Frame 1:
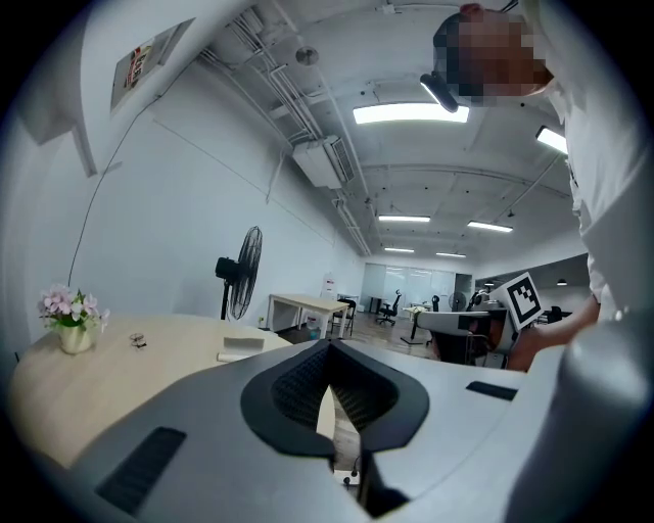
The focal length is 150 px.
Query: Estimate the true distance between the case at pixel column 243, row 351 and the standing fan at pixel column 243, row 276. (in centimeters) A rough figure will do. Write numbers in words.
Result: seventy-six centimetres
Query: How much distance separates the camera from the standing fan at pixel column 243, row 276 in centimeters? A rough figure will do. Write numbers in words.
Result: one hundred fourteen centimetres
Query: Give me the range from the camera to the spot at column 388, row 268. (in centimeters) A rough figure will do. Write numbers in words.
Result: five hundred sixty-seven centimetres
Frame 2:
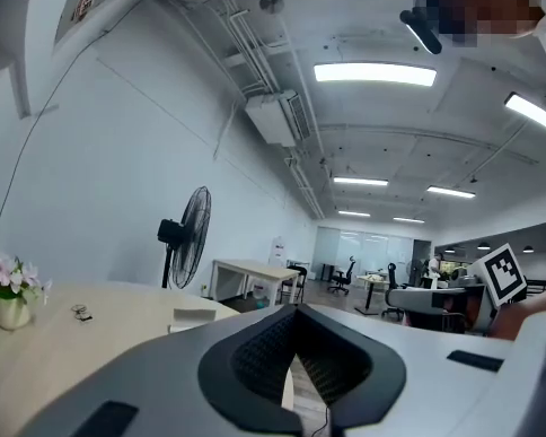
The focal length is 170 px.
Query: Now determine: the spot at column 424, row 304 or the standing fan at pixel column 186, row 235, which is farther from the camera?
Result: the standing fan at pixel column 186, row 235
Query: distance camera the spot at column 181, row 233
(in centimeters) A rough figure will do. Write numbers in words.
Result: one hundred nineteen centimetres
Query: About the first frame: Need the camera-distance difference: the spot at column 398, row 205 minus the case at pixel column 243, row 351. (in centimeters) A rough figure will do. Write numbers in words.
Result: three hundred eighty-three centimetres
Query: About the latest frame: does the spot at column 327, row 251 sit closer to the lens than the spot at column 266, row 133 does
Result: no
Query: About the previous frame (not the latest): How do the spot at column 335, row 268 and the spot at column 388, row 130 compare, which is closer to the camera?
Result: the spot at column 388, row 130
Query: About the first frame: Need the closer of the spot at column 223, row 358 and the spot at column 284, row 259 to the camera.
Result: the spot at column 223, row 358
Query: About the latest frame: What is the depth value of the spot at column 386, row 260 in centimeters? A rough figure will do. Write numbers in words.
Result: four hundred ninety-nine centimetres
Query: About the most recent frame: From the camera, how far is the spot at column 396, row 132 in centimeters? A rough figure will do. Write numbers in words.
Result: two hundred forty centimetres
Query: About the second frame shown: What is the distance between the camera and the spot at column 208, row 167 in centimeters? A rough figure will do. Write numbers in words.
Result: two hundred twelve centimetres
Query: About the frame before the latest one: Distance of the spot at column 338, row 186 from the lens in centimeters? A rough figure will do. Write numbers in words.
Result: two hundred seventy-seven centimetres
